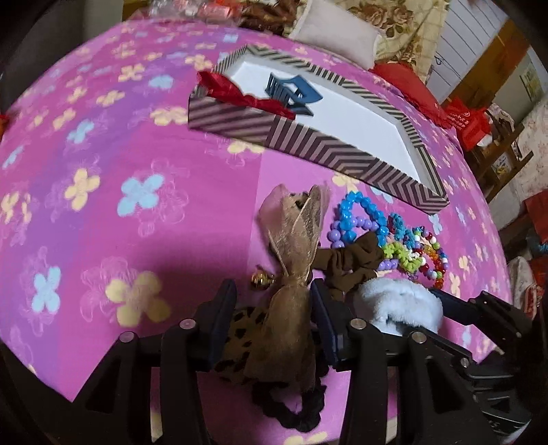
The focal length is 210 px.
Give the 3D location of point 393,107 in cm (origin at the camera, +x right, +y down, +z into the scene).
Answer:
(23.1, -23.8, 30.9)

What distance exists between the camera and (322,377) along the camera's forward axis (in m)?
0.116

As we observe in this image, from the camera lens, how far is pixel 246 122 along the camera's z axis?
0.165 meters

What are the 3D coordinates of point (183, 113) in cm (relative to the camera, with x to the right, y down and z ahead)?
(-9.7, -12.3, 18.3)

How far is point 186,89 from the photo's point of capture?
0.204 m

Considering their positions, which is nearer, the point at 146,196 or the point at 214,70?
the point at 146,196

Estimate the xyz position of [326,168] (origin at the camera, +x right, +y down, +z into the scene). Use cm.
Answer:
(5.3, -6.3, 20.4)

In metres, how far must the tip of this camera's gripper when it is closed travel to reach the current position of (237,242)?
0.038

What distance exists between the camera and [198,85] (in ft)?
0.494

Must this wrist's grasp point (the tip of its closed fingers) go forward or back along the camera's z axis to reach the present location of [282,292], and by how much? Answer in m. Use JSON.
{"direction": "back", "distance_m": 0.021}

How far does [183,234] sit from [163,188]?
0.042 m

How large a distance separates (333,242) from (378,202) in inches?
3.53

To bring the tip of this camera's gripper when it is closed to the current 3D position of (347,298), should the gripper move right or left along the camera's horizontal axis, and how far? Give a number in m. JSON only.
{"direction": "right", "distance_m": 0.049}

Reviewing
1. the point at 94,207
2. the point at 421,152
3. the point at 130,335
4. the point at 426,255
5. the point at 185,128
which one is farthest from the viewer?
the point at 421,152

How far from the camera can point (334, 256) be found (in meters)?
0.137

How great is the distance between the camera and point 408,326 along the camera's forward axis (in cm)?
10.0

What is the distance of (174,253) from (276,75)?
31.7 centimetres

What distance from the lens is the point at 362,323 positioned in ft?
0.239

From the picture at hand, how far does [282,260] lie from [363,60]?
100.0 cm

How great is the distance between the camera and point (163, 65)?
22.4 centimetres

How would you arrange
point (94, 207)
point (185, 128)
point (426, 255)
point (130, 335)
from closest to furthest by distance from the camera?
point (130, 335)
point (94, 207)
point (185, 128)
point (426, 255)

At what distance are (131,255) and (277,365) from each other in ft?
0.367

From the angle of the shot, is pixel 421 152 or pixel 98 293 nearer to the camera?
pixel 98 293

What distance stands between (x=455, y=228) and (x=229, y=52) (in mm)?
525

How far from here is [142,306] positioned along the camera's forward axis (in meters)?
0.105

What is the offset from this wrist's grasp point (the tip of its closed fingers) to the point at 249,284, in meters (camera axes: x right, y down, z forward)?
(-0.016, 0.000, 0.002)
